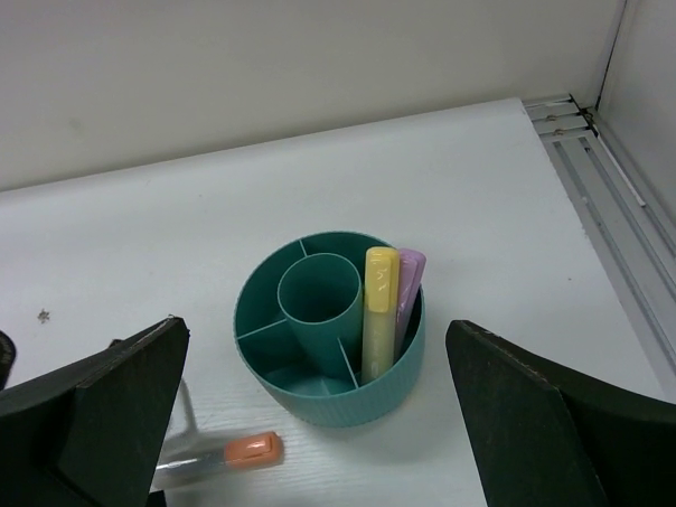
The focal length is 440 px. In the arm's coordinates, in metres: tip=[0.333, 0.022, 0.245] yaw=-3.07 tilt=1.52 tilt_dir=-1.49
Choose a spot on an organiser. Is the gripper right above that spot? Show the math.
Organiser: pixel (316, 336)
Going straight down, the gripper lands at: (384, 485)
Gap right in the picture ~ -0.030 m
Gap up in the picture ~ 0.078 m
Picture right, in the arm's axes = (cos(yaw), sin(yaw)) = (cos(-3.07), sin(-3.07)) = (-0.997, -0.072)
Picture up, in the arm's axes = (-sin(yaw), cos(yaw)) = (0.072, -0.997)
Move = gap right * picture right + gap up * picture up = -0.030 * (-0.997, -0.072) + 0.078 * (0.072, -0.997) = (0.036, -0.076) m
Target = tip + move = (0.333, 0.022) + (0.036, -0.076) = (0.369, -0.054) m
Distance to move = sqrt(0.036**2 + (-0.076)**2) = 0.084 m
Lined up (within 0.02 m)? 0.084 >= 0.02, so no
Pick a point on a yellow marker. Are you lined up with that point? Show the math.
Yellow marker: pixel (379, 308)
Going straight down, the gripper lands at: (384, 485)
Gap right in the picture ~ 0.017 m
Gap up in the picture ~ 0.091 m
Picture right, in the arm's axes = (cos(yaw), sin(yaw)) = (cos(-3.07), sin(-3.07)) = (-0.997, -0.072)
Picture up, in the arm's axes = (-sin(yaw), cos(yaw)) = (0.072, -0.997)
Move = gap right * picture right + gap up * picture up = 0.017 * (-0.997, -0.072) + 0.091 * (0.072, -0.997) = (-0.010, -0.092) m
Target = tip + move = (0.333, 0.022) + (-0.010, -0.092) = (0.323, -0.070) m
Distance to move = sqrt((-0.010)**2 + (-0.092)**2) = 0.093 m
Lined up (within 0.02 m)? 0.093 >= 0.02, so no
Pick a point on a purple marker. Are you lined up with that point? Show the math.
Purple marker: pixel (410, 280)
Going straight down, the gripper lands at: (384, 485)
Gap right in the picture ~ 0.039 m
Gap up in the picture ~ 0.109 m
Picture right, in the arm's axes = (cos(yaw), sin(yaw)) = (cos(-3.07), sin(-3.07)) = (-0.997, -0.072)
Picture up, in the arm's axes = (-sin(yaw), cos(yaw)) = (0.072, -0.997)
Move = gap right * picture right + gap up * picture up = 0.039 * (-0.997, -0.072) + 0.109 * (0.072, -0.997) = (-0.031, -0.111) m
Target = tip + move = (0.333, 0.022) + (-0.031, -0.111) = (0.302, -0.089) m
Distance to move = sqrt((-0.031)**2 + (-0.111)**2) = 0.115 m
Lined up (within 0.02 m)? 0.115 >= 0.02, so no
